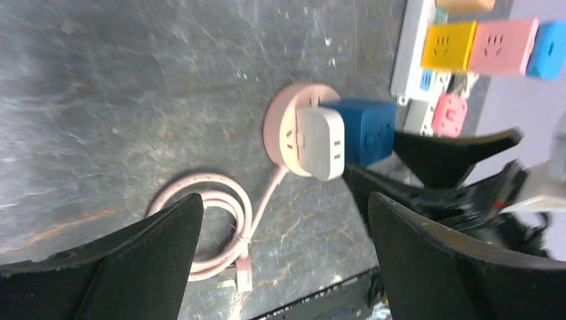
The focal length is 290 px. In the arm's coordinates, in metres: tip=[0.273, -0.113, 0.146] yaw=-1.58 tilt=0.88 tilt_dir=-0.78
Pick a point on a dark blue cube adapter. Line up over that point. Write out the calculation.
Dark blue cube adapter: at (368, 115)
Where the gripper would land: (181, 146)
Offset right in the image ≈ 0.144 m
Offset up in the image ≈ 0.024 m
Image right, in the arm's axes = (cos(yaw), sin(yaw)) = (cos(-1.58), sin(-1.58)) = (-0.009, -1.000)
Image up, in the arm's axes = (-sin(yaw), cos(yaw)) = (1.000, -0.009)
Move = offset right · image right + offset up · image up = 0.144 · (-0.009, -1.000) + 0.024 · (1.000, -0.009) = (0.023, -0.144) m
New position = tip + move = (0.273, -0.113) + (0.023, -0.144) = (0.296, -0.257) m
Length of the move = √(0.023² + (-0.144)²) = 0.146 m
Lined up before moving (within 0.02 m)? 0.146 ≥ 0.02, so no
